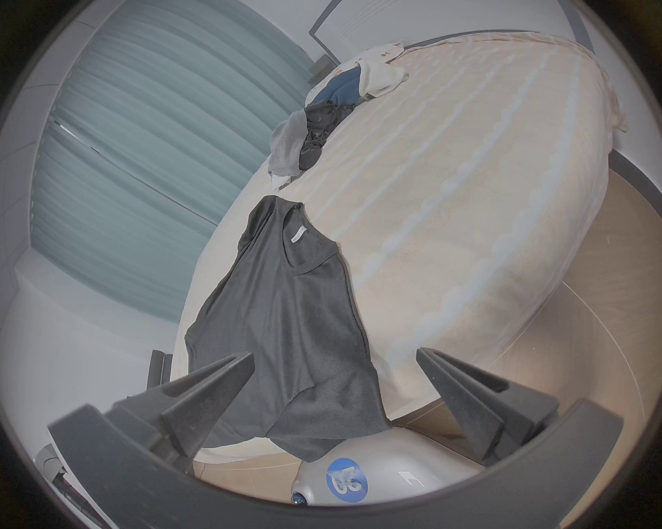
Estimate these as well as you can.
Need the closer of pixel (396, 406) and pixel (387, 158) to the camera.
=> Pixel (396, 406)
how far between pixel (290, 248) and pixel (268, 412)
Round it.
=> Approx. 24cm
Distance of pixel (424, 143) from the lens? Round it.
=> Approx. 19cm
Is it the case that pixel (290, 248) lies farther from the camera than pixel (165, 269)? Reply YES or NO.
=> NO
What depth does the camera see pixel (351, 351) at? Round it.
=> Approx. 15cm
